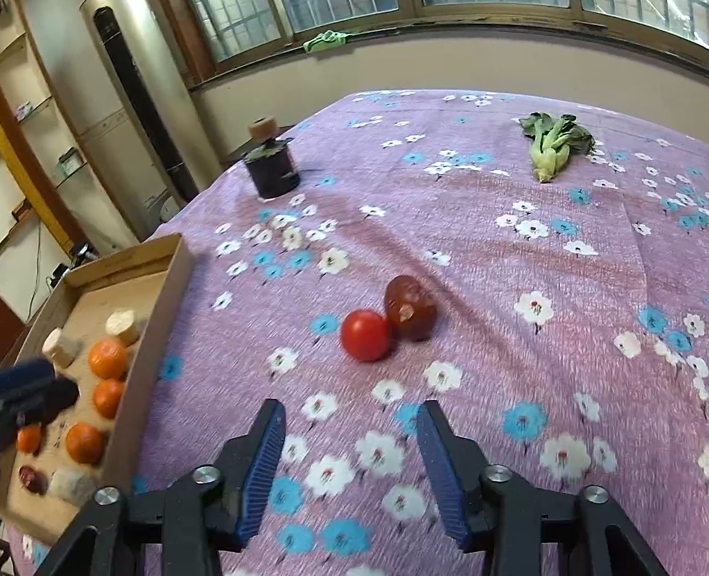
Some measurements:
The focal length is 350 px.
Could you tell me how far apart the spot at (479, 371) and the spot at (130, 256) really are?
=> about 0.357 m
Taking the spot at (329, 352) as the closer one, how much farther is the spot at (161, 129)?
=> about 1.300 m
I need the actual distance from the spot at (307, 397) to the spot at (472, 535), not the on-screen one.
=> about 0.151 m
